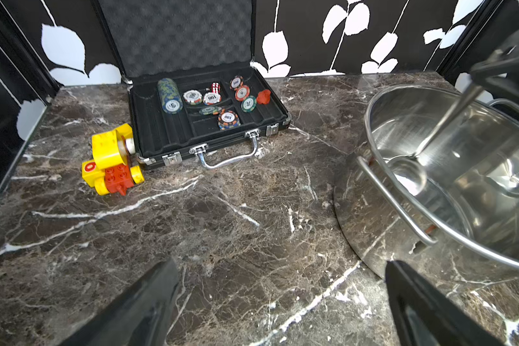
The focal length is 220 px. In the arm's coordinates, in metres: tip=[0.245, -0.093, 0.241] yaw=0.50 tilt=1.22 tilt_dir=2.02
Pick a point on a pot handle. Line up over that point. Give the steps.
Pot handle: at (425, 238)
Going straight down, the gripper lands at: (254, 328)
Gap right in the picture ~ 0.154 m
Gap up in the picture ~ 0.054 m
Picture right, in the arm's axes = (cos(yaw), sin(yaw)) = (cos(0.50), sin(0.50)) = (0.878, 0.479)
Picture up, in the arm's axes = (-sin(yaw), cos(yaw)) = (-0.479, 0.878)
Move = gap right * picture right + gap up * picture up = 0.154 * (0.878, 0.479) + 0.054 * (-0.479, 0.878) = (0.109, 0.121) m
New position = tip + move = (0.245, -0.093) + (0.109, 0.121) = (0.354, 0.028) m
Distance to move = sqrt(0.109**2 + 0.121**2) = 0.163 m
Lined up before moving (within 0.02 m)? 0.163 >= 0.02, so no
